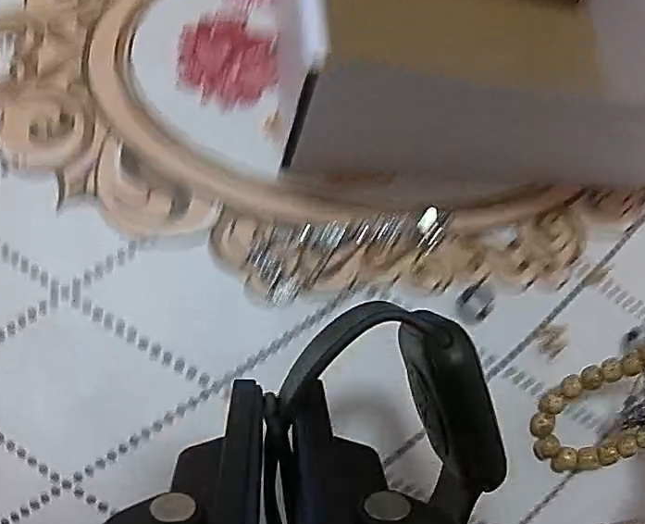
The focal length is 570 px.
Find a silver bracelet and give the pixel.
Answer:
[365, 233]

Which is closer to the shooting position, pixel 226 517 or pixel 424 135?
pixel 226 517

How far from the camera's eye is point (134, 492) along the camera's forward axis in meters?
0.172

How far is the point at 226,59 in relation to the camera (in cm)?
22.2

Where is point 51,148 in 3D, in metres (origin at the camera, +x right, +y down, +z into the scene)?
(-0.103, -0.043, 0.197)

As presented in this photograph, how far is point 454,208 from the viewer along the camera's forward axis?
0.733ft

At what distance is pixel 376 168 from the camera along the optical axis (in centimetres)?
21.6

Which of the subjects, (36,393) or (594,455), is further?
(594,455)

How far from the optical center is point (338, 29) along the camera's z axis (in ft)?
0.772

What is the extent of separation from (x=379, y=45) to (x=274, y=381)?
14.9 cm

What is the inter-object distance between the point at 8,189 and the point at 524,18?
25.2 cm

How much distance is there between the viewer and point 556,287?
0.224 meters

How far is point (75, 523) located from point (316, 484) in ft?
0.399

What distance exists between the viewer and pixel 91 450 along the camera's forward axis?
0.173 metres

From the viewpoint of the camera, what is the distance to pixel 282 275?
7.98 inches

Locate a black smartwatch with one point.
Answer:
(453, 406)

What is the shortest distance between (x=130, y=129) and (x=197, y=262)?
0.060 metres

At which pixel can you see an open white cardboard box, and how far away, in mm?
(509,101), 169 mm

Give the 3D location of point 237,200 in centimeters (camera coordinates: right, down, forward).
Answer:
(-3.1, -2.3, 20.7)

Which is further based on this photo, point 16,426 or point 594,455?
point 594,455
